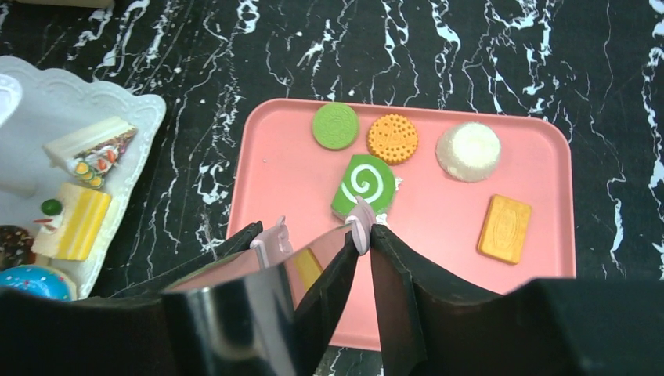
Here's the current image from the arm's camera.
Considering only width, is the orange biscuit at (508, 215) too wide to pass between fingers opened to 7 centimeters?
1: Yes
2: No
2

Is the round orange cookie on the right-hand or left-hand side of the orange biscuit in this picture?
1: left
2: right
1

is the orange biscuit left or right of the pink tray at (289, 171) in this picture?
1: right
2: left
1

Does the round orange cookie need to move down or up in the image so that it reaches the orange biscuit?
1: down
2: up
1

Horizontal position check: is the orange biscuit right or left of the green swirled pastry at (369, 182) in the image?
1: right
2: left
1

